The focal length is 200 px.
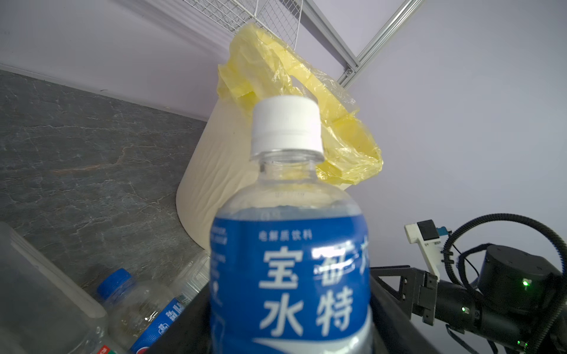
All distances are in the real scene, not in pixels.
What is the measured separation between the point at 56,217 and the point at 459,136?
0.886m

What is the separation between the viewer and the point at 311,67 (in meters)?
0.403

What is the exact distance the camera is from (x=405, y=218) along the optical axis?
66.4cm

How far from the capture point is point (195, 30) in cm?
44.9

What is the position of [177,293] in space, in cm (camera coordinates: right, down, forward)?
(-15.8, 16.1, 28.8)

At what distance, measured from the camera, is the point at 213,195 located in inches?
11.61

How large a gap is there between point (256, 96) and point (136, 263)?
27.9cm

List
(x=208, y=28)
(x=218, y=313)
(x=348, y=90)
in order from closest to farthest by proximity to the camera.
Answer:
1. (x=218, y=313)
2. (x=208, y=28)
3. (x=348, y=90)

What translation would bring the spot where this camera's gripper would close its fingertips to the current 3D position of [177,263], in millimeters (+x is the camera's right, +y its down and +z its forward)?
(-175, 83, 225)

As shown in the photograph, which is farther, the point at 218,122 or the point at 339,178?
the point at 218,122

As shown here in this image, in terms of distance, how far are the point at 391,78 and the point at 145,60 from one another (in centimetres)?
73.0

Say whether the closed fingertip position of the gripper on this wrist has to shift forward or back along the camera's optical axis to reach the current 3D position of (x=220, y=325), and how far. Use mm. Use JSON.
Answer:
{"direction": "back", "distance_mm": 31}

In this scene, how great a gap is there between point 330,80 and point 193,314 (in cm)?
43.2

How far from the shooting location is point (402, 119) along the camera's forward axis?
67.4 cm

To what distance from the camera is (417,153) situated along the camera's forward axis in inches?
25.50

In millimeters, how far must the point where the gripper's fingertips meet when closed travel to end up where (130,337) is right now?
226

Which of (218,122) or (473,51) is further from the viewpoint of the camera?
(473,51)

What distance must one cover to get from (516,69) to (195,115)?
871 mm

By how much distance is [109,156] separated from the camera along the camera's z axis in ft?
1.142

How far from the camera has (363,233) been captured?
0.236 ft

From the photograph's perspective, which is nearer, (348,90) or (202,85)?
(202,85)

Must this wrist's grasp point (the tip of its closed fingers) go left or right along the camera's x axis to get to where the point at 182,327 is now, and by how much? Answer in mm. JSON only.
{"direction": "left", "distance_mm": 34}

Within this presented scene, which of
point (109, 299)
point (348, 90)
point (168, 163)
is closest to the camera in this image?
point (109, 299)

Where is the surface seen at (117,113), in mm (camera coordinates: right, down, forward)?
(-351, -118, 410)

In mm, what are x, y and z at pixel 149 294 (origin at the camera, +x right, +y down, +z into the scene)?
(-162, 132, 234)

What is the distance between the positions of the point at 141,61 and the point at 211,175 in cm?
34.7

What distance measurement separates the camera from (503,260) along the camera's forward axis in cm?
25.7
